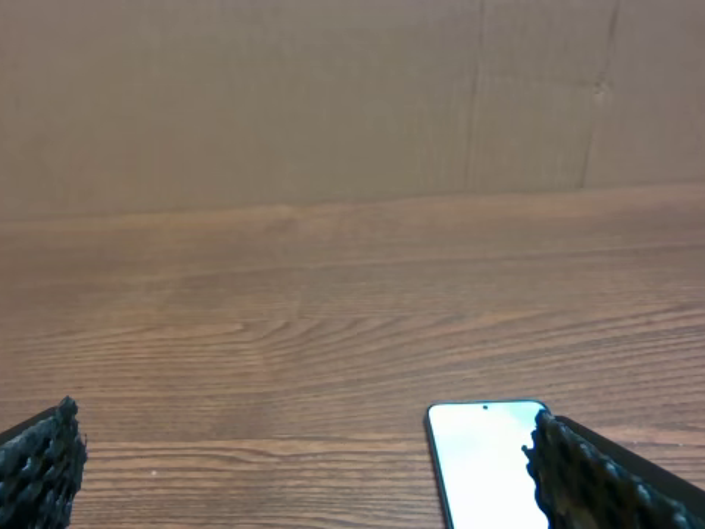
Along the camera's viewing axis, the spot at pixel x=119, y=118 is 56.3 cm out.
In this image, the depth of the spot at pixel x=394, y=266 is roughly 47.8 cm.
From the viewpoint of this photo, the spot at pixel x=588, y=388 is 33.3 cm away.
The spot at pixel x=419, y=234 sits 53.6 cm from the camera.
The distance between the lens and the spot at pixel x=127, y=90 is 54.8 cm.
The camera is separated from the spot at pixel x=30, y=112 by 55.5 cm.
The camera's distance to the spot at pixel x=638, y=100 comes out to 58.5 cm.
